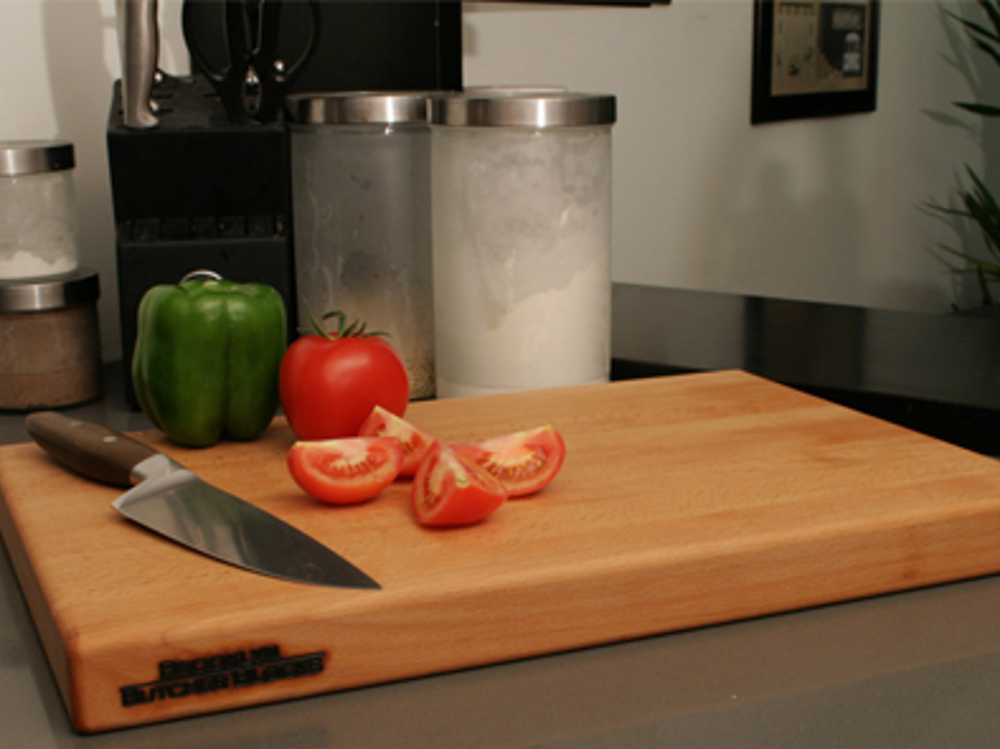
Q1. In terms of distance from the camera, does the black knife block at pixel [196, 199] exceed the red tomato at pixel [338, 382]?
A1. yes

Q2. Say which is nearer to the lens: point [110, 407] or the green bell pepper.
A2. the green bell pepper

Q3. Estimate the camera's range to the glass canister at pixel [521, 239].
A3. 4.6 feet

